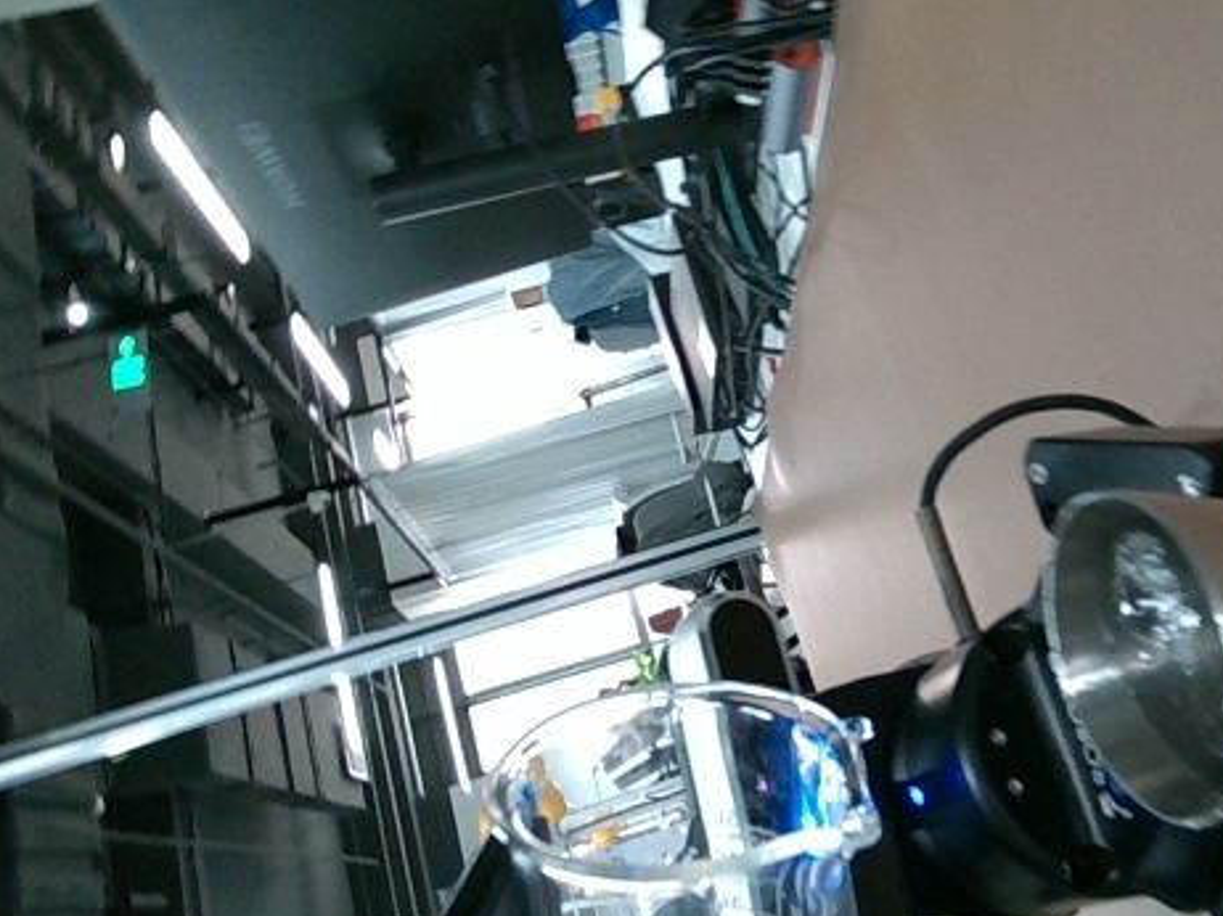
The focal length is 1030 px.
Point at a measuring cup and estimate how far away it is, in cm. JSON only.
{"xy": [681, 827], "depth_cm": 16.7}
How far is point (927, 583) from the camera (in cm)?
73.1
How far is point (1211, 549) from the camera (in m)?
0.156
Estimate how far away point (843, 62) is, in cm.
60.7
